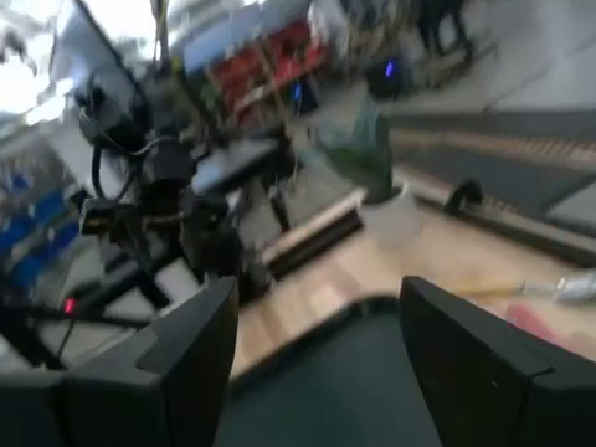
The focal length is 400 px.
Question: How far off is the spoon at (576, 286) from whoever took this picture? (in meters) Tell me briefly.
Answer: Roughly 0.45 m from the viewpoint.

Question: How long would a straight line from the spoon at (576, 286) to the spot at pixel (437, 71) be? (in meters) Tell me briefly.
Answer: Straight line: 6.11 m.

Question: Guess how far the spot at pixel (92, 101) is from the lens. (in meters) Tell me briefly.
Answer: Estimated at 0.47 m.

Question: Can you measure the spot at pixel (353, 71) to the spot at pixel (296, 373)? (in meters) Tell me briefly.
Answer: The distance is about 5.50 m.

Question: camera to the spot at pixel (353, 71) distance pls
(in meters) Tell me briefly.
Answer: Roughly 5.49 m from the viewpoint.

